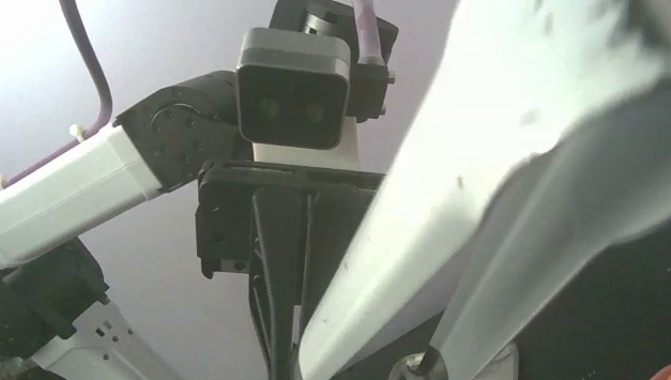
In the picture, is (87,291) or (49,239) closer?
(49,239)

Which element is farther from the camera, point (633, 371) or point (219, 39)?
point (219, 39)

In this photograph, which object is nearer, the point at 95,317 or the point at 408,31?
the point at 95,317

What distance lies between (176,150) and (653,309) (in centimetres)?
54.3

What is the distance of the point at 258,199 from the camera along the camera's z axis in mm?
201

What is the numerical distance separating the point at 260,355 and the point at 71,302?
0.436m

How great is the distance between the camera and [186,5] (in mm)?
677

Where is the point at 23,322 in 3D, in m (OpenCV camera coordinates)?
(-0.253, 0.108, 0.386)

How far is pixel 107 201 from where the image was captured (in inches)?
13.25

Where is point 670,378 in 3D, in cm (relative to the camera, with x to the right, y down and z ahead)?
(32.1, 18.0, 40.9)

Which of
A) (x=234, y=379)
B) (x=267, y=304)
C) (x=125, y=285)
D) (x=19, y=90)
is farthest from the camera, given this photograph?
(x=234, y=379)

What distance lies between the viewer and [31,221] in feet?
1.176

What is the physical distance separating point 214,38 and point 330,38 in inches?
21.95

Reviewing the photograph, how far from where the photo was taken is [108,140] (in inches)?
12.20

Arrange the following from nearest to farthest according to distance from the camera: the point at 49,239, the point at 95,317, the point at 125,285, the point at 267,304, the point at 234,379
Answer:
the point at 267,304 → the point at 49,239 → the point at 95,317 → the point at 125,285 → the point at 234,379

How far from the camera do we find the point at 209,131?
0.291 meters

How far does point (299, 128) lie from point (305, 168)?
0.034 meters

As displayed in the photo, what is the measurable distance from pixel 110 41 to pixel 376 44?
23.12 inches

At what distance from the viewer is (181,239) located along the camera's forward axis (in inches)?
28.85

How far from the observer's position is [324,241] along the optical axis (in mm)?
194

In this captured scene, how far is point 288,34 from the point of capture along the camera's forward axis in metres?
0.182

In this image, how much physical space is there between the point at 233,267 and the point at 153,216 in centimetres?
53.9

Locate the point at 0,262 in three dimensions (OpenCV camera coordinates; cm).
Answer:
(-26.1, 5.8, 37.6)
